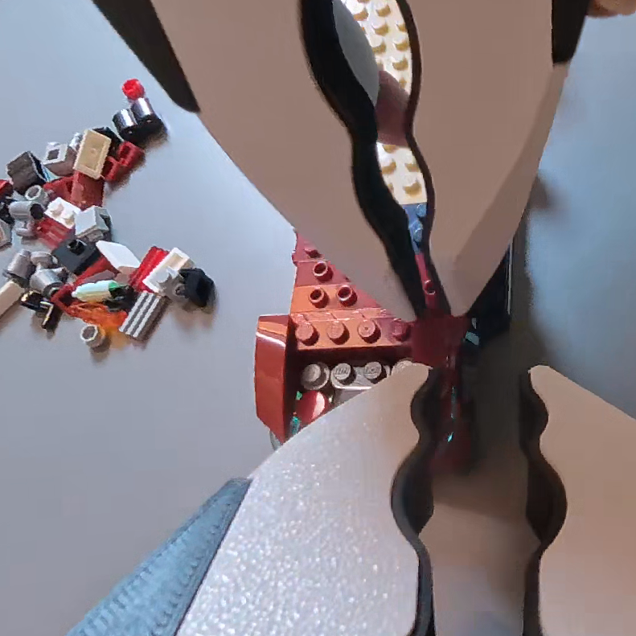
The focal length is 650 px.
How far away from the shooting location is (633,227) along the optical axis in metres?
0.180

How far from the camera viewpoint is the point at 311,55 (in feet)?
0.381

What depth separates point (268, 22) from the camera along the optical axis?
0.113 m

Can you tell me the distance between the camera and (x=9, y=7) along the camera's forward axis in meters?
0.367

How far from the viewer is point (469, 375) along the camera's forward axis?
0.574 feet

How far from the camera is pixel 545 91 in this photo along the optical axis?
105mm

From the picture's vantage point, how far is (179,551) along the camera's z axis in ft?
0.283
